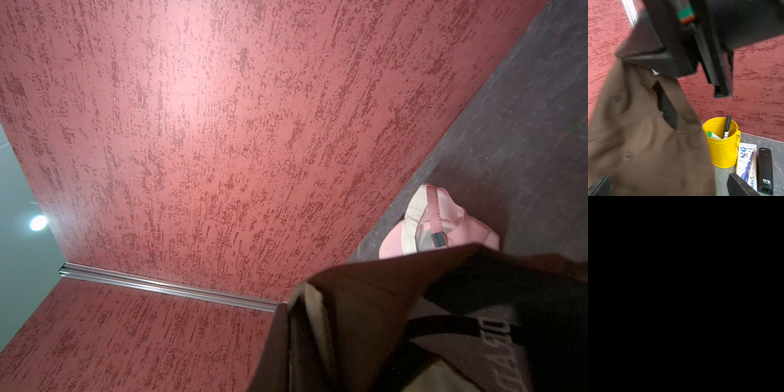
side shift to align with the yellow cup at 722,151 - Right 6 inches
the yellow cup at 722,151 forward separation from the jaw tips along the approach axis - 8 inches
